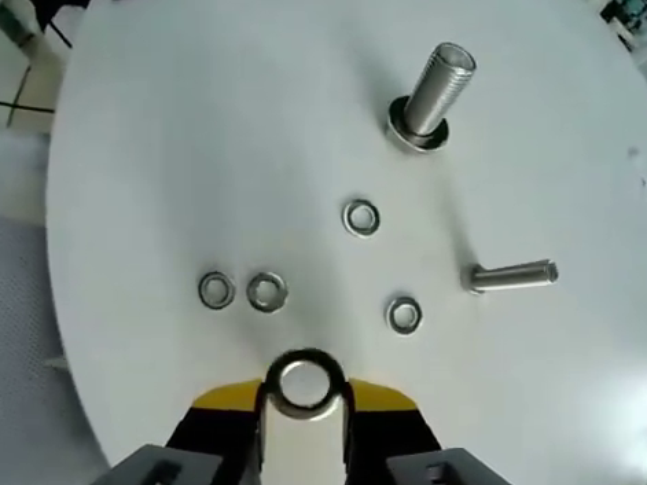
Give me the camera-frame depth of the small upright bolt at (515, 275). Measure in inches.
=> 4.1 inches.
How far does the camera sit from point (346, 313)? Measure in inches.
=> 5.4 inches.
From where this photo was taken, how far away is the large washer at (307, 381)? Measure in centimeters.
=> 12.9 centimeters.
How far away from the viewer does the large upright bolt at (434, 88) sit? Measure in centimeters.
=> 10.7 centimeters.
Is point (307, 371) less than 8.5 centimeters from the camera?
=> No.
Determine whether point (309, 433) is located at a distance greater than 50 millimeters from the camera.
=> Yes.
